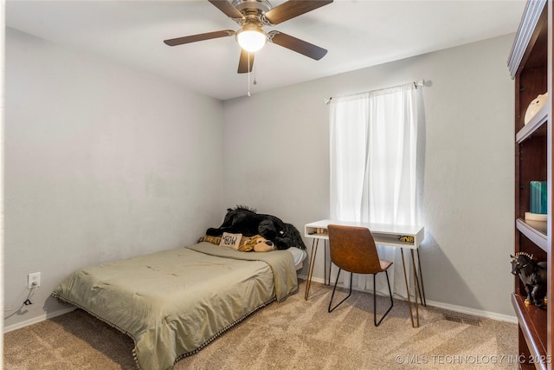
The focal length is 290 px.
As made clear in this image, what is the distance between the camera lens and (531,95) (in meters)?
1.50

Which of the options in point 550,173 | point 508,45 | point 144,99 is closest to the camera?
point 550,173

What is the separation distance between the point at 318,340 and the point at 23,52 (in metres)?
3.20

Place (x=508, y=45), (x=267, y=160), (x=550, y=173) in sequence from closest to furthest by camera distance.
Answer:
(x=550, y=173) → (x=508, y=45) → (x=267, y=160)

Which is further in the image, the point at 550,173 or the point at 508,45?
the point at 508,45

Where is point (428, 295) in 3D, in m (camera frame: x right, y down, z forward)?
(1.42, 1.03, 2.68)

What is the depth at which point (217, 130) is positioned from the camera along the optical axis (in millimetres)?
4066

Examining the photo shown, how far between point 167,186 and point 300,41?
2284 mm

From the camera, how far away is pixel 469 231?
2500mm

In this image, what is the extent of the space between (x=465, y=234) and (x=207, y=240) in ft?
9.07

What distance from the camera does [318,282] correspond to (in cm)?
331

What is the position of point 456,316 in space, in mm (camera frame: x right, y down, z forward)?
(1533, 1123, 2441)

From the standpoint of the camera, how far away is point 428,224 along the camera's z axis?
269cm

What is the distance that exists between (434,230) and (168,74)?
320cm

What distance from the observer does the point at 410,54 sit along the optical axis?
2.71 meters

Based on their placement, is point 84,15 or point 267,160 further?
point 267,160

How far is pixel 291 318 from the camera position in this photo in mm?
2412

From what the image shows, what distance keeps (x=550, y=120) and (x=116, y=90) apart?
327 cm

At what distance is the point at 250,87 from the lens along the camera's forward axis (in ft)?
11.8

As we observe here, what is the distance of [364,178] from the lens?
2984mm

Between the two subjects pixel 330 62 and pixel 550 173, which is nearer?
pixel 550 173

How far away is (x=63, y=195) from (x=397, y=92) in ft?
10.6

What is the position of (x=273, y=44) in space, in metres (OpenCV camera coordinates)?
(-0.03, -1.23, 2.50)
